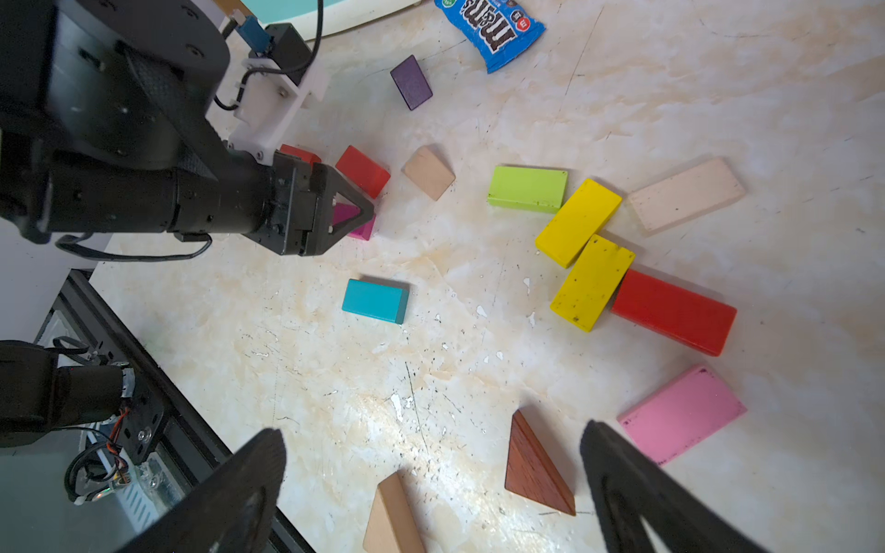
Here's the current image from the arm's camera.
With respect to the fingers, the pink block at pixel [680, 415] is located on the right.
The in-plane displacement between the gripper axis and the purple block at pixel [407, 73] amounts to 0.029 m left and 0.111 m up.
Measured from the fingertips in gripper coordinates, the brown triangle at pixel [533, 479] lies 0.062 m right, 0.109 m down and 0.056 m forward.
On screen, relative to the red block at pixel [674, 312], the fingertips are lower.
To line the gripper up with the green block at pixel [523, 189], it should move 0.074 m right and 0.026 m up.
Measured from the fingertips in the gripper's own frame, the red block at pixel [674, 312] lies 0.155 m right, 0.026 m down and 0.105 m forward.
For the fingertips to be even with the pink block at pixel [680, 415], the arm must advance 0.067 m.
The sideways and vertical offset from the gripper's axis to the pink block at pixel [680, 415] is 0.148 m right and 0.070 m down.
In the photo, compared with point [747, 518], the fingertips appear higher.
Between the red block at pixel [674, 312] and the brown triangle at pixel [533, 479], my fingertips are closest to the brown triangle.
